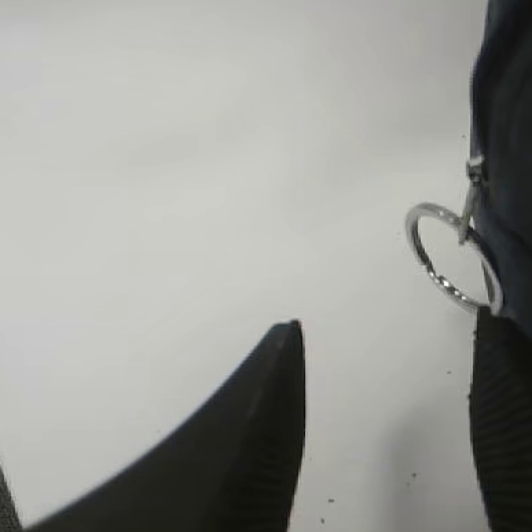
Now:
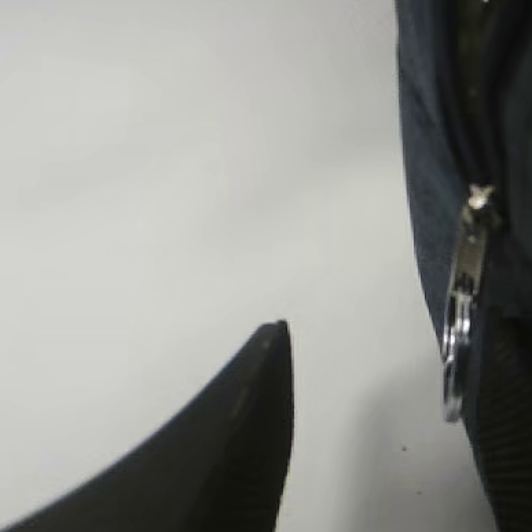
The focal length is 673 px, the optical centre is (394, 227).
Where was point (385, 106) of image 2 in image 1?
[441, 103]
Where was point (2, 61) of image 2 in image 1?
[111, 52]
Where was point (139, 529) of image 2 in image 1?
on the gripper
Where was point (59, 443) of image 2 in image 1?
[169, 358]
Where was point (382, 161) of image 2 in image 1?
[437, 149]
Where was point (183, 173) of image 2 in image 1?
[267, 152]
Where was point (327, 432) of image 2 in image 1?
[388, 360]
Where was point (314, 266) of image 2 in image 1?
[378, 230]
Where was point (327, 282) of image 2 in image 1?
[389, 244]
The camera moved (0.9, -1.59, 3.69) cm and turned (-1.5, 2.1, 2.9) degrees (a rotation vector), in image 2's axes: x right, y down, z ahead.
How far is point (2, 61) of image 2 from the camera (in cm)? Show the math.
Same point in image 1: (111, 52)
Lens distortion: small
Corrected for the turn = (111, 52) rotated by (1.5, -2.1, -2.9) degrees = (70, 46)
Disparity in x = 70 - 2 = 68 px
Pixels from centre = 70 - 394 = -324 px
Depth = (focal length * move right - pixels from centre * move ahead) / disparity = (673 * 0.9 - (-324) * 3.69) / 68 = (605.7 - (-1195.56)) / 68 = 1801.26 / 68 = 26.5 cm
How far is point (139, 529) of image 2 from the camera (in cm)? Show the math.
Same point in image 1: it moves with the camera, so can't triangulate
Depth by eye ~ 6.3 cm
